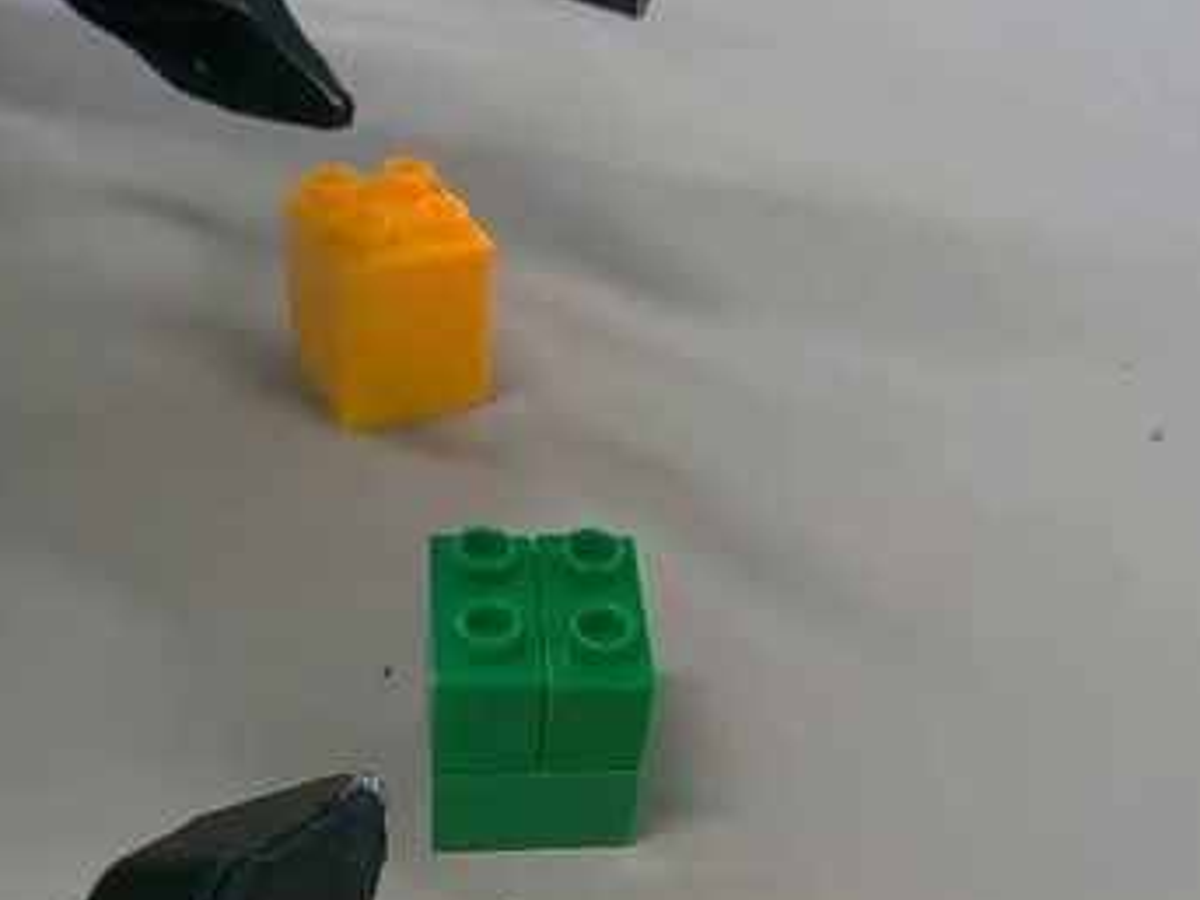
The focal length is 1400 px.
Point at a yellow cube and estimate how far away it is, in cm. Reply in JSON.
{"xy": [386, 253], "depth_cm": 24.5}
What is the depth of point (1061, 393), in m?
0.33
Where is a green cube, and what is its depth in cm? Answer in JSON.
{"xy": [589, 569], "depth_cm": 20.0}
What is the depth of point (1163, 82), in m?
0.48
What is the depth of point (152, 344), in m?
0.28
